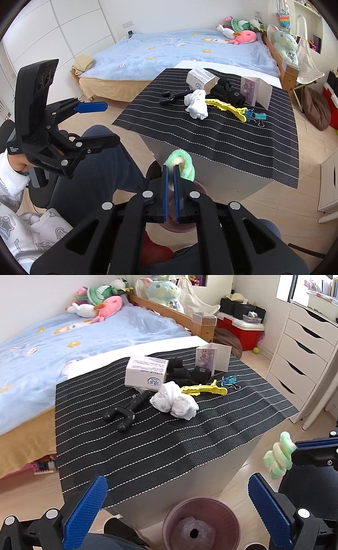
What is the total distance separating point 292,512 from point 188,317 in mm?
678

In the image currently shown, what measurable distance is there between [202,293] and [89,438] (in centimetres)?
166.5

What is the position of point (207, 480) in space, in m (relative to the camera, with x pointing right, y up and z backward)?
(0.100, -0.179, -0.430)

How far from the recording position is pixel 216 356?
33.9 centimetres

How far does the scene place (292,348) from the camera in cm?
78.2

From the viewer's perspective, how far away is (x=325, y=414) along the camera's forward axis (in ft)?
3.307

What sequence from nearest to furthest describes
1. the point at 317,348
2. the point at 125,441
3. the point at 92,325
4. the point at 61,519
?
1. the point at 61,519
2. the point at 125,441
3. the point at 317,348
4. the point at 92,325

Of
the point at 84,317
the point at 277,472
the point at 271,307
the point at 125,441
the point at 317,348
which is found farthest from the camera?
the point at 271,307

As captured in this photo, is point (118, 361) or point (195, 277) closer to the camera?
point (118, 361)

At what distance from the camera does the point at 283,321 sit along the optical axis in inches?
47.61

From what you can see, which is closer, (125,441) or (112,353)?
(125,441)

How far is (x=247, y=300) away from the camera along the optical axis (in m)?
1.335

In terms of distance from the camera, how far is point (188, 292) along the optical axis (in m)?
1.261

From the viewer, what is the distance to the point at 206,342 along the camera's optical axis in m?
0.485

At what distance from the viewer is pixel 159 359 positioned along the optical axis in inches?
11.51

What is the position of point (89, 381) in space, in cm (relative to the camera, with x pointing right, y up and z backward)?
(-16.6, 6.6, -33.8)

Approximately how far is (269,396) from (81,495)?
0.354 metres

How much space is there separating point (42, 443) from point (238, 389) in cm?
64.3

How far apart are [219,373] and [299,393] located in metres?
0.817

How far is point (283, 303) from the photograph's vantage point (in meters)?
1.122

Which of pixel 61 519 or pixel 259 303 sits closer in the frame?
pixel 61 519

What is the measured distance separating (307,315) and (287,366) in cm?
35.5

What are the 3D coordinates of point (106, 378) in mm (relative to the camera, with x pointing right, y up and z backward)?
(-129, 73, -343)
